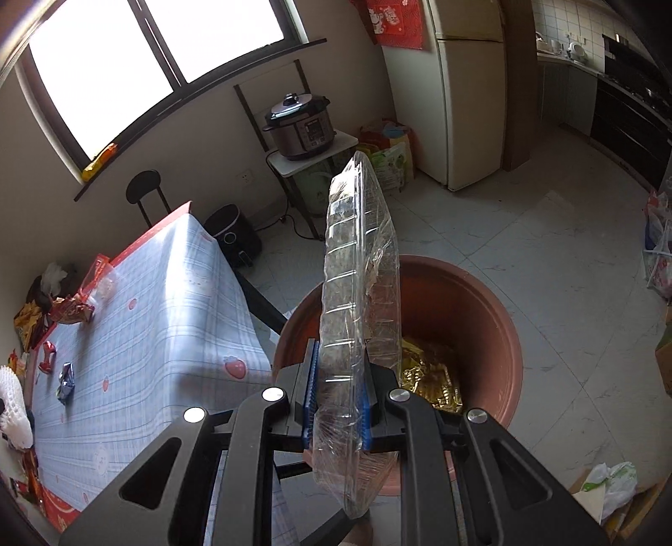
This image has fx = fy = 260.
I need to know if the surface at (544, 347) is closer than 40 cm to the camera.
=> No
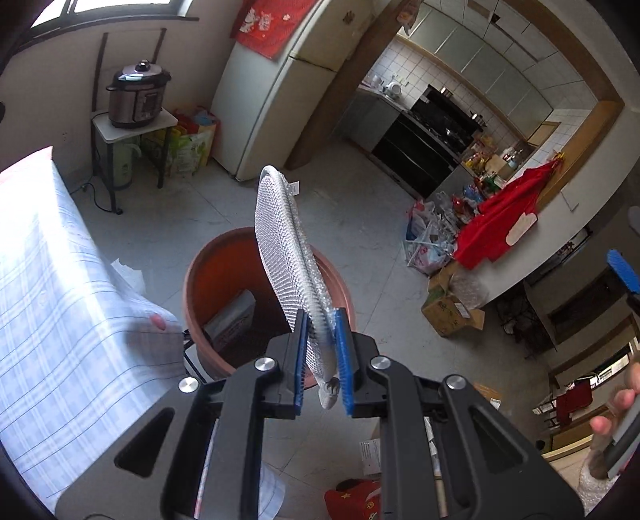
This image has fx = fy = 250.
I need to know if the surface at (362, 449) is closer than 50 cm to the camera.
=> No
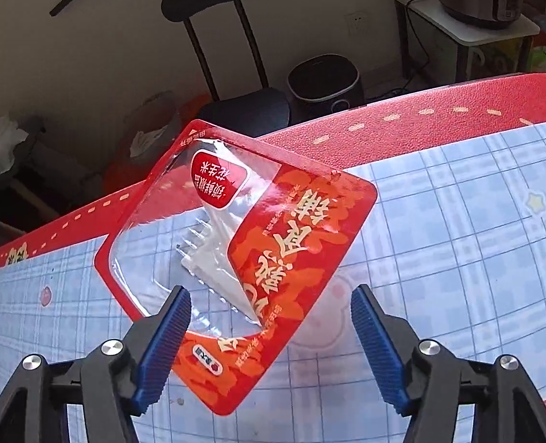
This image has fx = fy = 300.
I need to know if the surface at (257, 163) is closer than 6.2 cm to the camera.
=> No
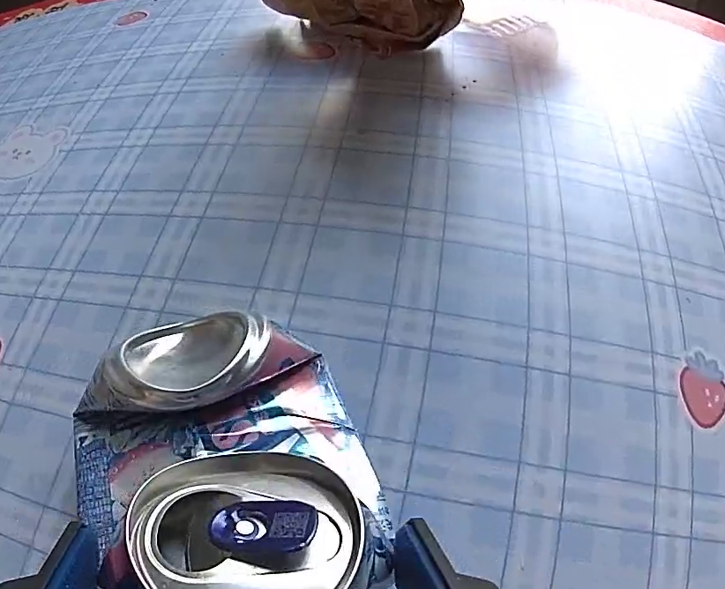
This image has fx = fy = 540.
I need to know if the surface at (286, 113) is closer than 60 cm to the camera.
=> Yes
